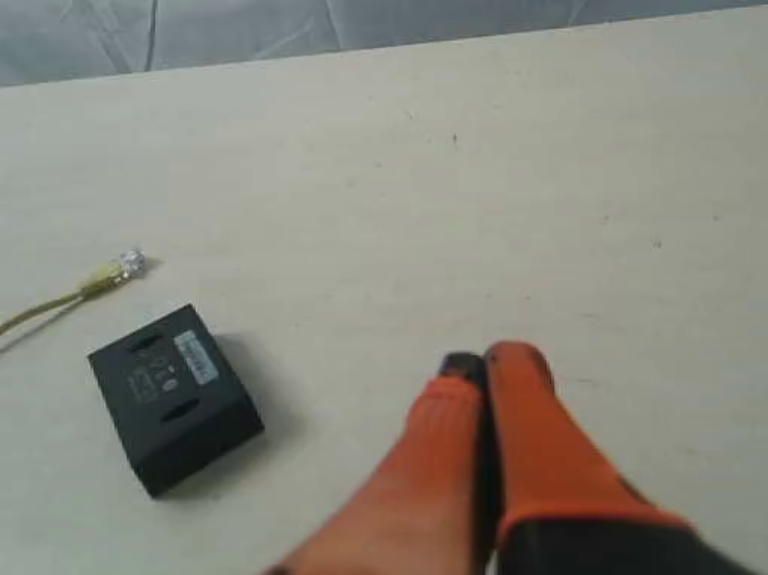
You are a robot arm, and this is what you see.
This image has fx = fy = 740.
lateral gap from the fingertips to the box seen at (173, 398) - 13.4 cm to the left
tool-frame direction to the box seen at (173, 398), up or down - down
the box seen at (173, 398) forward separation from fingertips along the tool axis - 18.0 cm
